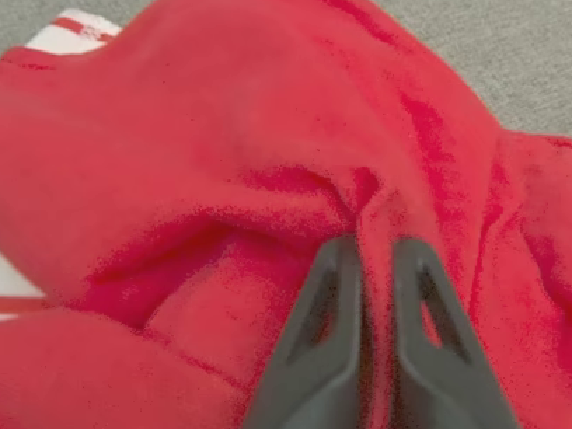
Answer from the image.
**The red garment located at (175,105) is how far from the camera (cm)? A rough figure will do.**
14 cm

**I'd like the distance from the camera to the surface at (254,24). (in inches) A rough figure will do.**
6 in

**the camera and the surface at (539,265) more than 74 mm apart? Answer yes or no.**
Yes

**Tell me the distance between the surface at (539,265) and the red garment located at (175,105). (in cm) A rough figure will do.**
8 cm

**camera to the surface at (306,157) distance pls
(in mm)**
114 mm

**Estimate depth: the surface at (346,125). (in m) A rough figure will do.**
0.12 m

